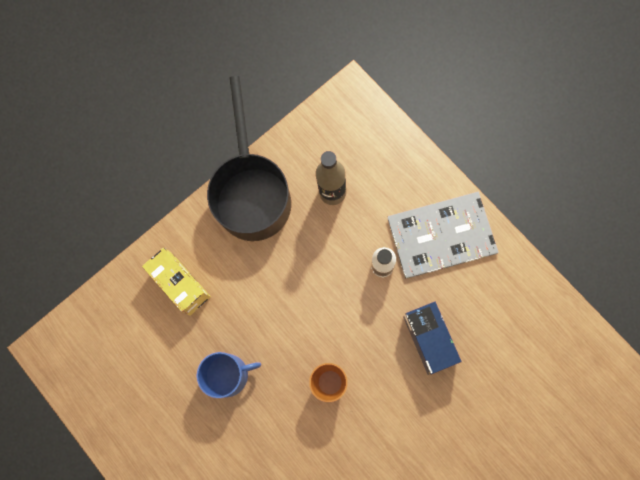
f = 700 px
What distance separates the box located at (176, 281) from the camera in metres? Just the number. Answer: 1.43
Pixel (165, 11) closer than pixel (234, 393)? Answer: no
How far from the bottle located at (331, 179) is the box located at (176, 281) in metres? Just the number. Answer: 0.38
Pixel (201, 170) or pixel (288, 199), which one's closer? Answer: pixel (288, 199)
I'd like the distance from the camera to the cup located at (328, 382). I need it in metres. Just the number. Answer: 1.44
